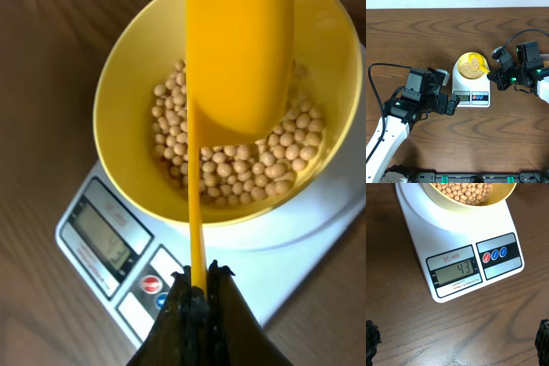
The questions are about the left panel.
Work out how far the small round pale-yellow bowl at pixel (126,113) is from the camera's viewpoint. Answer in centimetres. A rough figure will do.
Approximately 17 centimetres
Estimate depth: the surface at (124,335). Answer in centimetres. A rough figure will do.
Approximately 22 centimetres
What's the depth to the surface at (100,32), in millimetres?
Approximately 297 millimetres
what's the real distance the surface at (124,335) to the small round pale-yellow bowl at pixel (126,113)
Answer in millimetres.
Approximately 149 millimetres
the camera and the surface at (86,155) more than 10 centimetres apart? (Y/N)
Y
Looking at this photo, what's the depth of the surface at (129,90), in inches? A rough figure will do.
Approximately 7 inches
